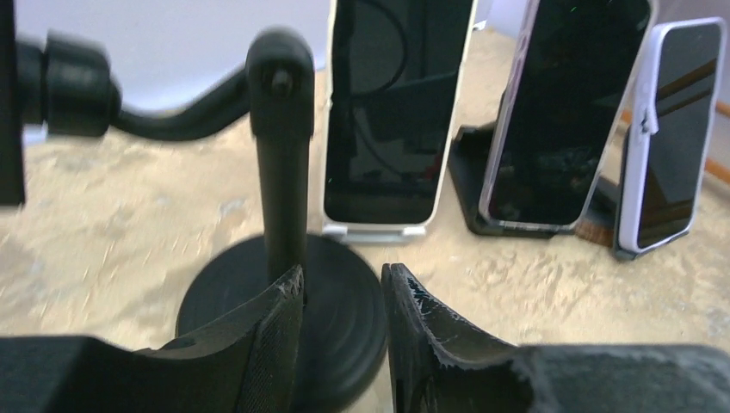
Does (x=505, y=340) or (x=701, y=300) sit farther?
(x=701, y=300)

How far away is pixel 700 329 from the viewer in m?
0.239

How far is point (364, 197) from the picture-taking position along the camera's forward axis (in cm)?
22.6

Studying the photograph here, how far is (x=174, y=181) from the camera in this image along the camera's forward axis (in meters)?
0.270

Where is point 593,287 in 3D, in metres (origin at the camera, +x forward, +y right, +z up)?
(0.252, 0.153, -0.053)

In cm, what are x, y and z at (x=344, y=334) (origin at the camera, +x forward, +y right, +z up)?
(19.1, -1.3, -6.4)

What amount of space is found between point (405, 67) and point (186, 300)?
166 mm

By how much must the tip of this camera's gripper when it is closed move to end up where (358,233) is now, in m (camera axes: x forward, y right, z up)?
(0.092, 0.000, 0.010)

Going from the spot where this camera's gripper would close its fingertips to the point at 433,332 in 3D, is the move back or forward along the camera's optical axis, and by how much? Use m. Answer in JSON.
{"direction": "back", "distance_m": 0.067}

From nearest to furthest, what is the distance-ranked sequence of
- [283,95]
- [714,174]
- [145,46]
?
[283,95] < [145,46] < [714,174]

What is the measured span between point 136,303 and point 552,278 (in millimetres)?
258

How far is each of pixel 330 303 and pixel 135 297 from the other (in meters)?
0.108

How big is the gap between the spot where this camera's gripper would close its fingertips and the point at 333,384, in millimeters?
64

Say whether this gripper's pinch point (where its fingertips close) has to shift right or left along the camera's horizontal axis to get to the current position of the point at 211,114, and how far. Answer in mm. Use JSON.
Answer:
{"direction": "left", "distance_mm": 37}

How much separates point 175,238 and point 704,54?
14.20 inches

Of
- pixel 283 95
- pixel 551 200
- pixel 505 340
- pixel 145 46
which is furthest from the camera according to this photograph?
pixel 145 46

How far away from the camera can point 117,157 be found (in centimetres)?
28.1

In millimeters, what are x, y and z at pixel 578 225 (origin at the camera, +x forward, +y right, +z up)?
(286, 161, -12)

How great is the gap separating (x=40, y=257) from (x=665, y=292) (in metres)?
0.403

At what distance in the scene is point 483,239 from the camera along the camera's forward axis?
270mm

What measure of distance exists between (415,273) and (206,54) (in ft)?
0.958

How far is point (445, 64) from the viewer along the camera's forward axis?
0.198 metres

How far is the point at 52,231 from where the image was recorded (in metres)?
0.226

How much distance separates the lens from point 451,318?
91mm

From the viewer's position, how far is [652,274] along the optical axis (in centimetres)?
26.9

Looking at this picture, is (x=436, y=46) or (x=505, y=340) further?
(x=505, y=340)

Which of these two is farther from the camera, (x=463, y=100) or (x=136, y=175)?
(x=463, y=100)
